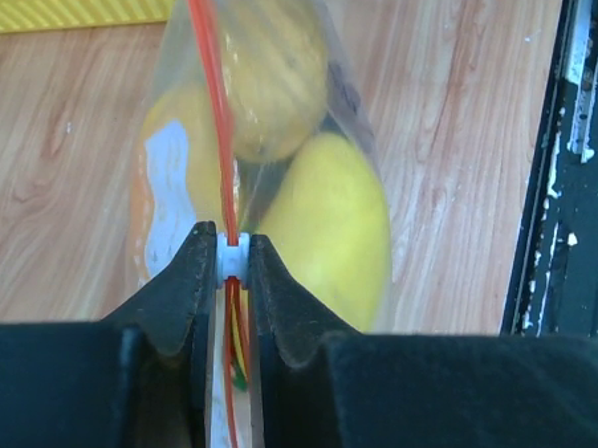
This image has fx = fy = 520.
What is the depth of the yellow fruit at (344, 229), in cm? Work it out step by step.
Real size ≈ 6.8 cm
Edges: (285, 178), (390, 268)
Apparent size = √((390 - 285)² + (268 - 178)²) = 138 px
Distance = focal length × real size / apparent size = 520 × 6.8 / 138 = 25.6 cm
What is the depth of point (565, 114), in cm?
37.1
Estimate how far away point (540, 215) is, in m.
0.36
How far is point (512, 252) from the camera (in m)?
0.35
